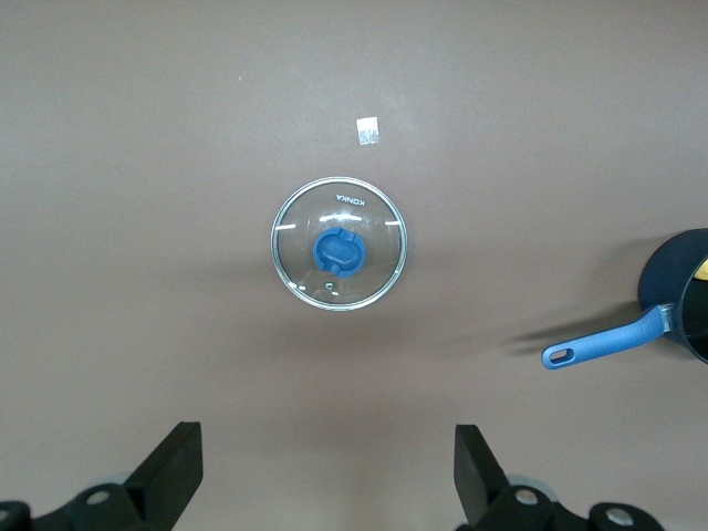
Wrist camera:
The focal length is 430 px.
What's the distance to the spot at (92, 360) from the camera position?
Answer: 574 mm.
If I'm looking through this camera, how far away is the spot at (370, 398)?
Answer: 597 mm.
I want to know how far the spot at (138, 229) is from the camera.
Answer: 540 mm.
